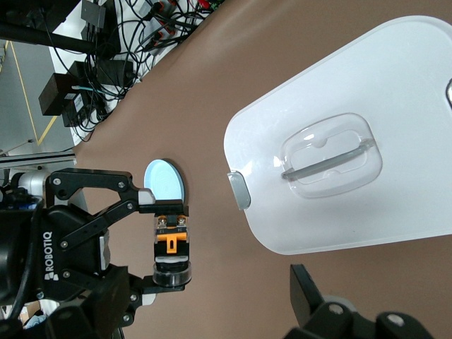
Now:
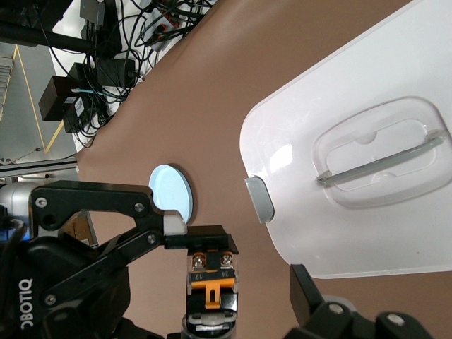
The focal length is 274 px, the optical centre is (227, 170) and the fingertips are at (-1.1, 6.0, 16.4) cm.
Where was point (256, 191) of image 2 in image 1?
[237, 184]
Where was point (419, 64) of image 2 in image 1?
[356, 89]
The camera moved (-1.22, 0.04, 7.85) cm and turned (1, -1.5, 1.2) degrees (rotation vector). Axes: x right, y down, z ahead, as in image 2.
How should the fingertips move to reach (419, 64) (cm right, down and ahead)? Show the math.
Match in image 1: (356, 89)
Lens distortion: small
Without the rotation = (356, 89) rotated by (-1, 1.5, -1.2) degrees = (362, 90)
Shift in x = 362 - 419 = -57 px
Pixels from centre = 362 - 227 = 135 px
Depth = (focal length * move right - pixels from centre * move ahead) / shift = (274 * (-1.22) - 135 * 7.85) / (-57) = (-334.28 - 1059.75) / (-57) = -1394.03 / (-57) = 24.5 cm
Right of the camera ≈ 17.4 cm
Down from the camera ≈ -9.6 cm
Offset = (right, down, depth) - fingertips = (17.4, -9.6, 24.5) - (-1.1, 6.0, 16.4) = (18.5, -15.6, 8.1) cm
If I closed now, would that point be between the fingertips? no
